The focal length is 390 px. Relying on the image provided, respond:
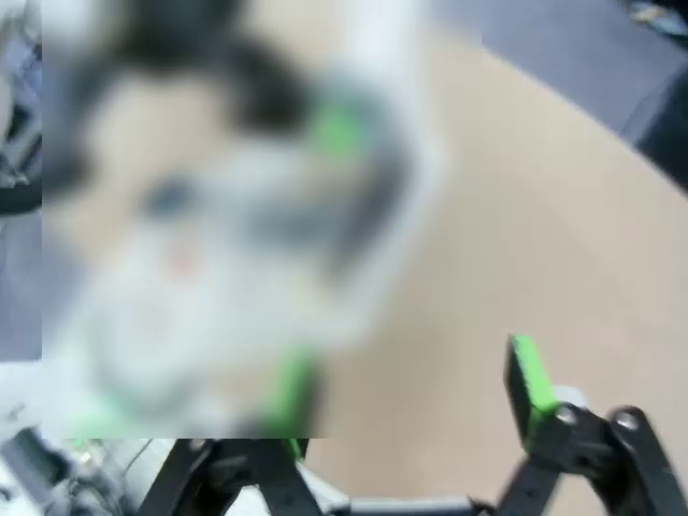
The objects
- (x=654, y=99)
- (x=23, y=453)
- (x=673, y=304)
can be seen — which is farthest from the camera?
(x=654, y=99)

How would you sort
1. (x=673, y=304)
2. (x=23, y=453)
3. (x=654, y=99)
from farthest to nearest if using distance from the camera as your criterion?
(x=654, y=99) → (x=23, y=453) → (x=673, y=304)

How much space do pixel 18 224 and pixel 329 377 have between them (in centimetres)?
247.8

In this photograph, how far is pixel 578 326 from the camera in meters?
0.41

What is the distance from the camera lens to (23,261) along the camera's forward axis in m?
1.82

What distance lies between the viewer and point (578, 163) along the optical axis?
433 mm

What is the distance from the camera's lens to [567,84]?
1.51 meters

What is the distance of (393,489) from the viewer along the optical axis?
0.41 meters

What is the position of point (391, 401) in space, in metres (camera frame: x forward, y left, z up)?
(0.432, -0.062, -0.152)

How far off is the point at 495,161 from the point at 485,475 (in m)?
0.39

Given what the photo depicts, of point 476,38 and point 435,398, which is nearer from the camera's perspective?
point 435,398

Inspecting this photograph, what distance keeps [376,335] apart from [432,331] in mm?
66

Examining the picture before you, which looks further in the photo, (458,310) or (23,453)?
(23,453)

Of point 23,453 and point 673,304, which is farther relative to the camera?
point 23,453

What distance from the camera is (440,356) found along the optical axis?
1.431ft

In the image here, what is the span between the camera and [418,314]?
0.45m

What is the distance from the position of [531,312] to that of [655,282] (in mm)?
193

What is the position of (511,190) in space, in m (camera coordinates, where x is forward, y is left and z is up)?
(0.457, -0.218, 0.099)

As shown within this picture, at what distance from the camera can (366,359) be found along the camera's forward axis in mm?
447

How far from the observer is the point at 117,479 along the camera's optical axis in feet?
1.95

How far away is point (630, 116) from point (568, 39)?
1.749 ft

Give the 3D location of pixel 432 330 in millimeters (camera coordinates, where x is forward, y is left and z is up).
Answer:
(444, -110, -71)

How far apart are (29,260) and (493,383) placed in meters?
2.44
